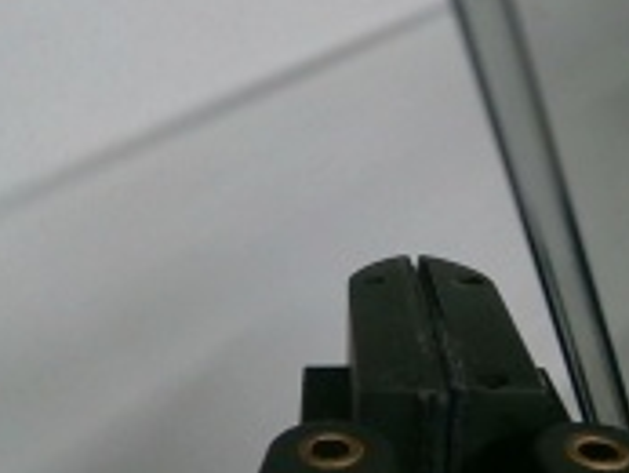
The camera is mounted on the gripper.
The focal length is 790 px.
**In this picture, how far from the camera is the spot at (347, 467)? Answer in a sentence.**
The spot at (347, 467) lies at roughly 2.6 inches from the camera.

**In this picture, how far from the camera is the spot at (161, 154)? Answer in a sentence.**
The spot at (161, 154) lies at roughly 7.6 inches from the camera.

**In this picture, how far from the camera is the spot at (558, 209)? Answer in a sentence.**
The spot at (558, 209) lies at roughly 8.2 inches from the camera.

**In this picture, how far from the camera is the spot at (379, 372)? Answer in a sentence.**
The spot at (379, 372) lies at roughly 3.1 inches from the camera.

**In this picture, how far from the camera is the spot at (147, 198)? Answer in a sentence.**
The spot at (147, 198) lies at roughly 7.3 inches from the camera.

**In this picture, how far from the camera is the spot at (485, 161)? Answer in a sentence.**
The spot at (485, 161) lies at roughly 8.4 inches from the camera.

